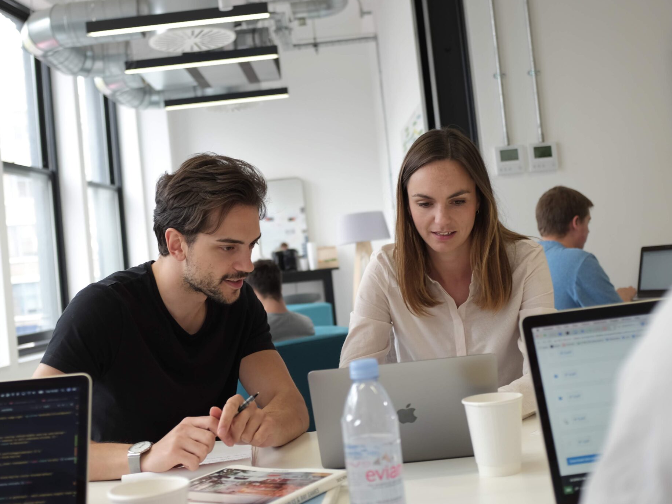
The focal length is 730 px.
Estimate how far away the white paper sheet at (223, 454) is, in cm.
151.4
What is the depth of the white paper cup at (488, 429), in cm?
120.9
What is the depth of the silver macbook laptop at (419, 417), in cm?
132.2
